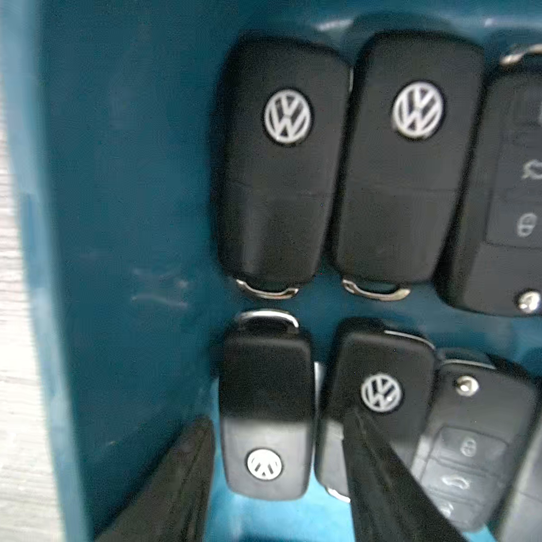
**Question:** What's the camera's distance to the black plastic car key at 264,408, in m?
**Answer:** The black plastic car key at 264,408 has a depth from the camera of 0.105 m.

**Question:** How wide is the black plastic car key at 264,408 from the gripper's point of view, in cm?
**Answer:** For the black plastic car key at 264,408, the width is 3.4 cm.

